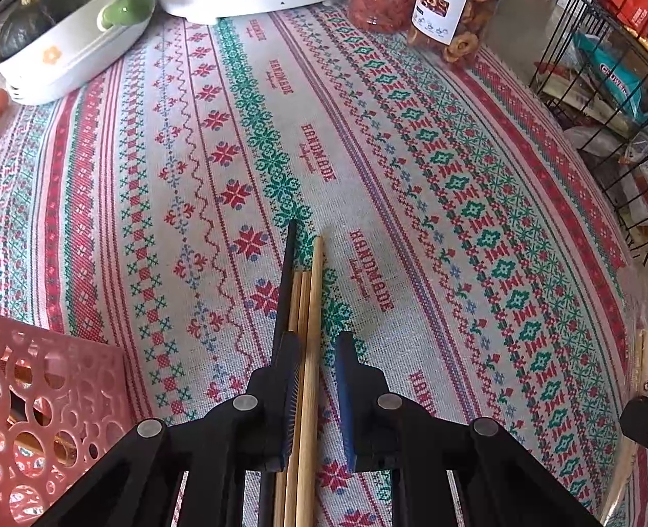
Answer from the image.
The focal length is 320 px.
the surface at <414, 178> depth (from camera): 0.162 metres
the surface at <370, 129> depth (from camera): 0.172 metres
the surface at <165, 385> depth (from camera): 0.125 metres
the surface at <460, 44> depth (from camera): 0.176 metres
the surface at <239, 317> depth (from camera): 0.137 metres
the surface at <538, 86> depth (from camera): 0.292 metres
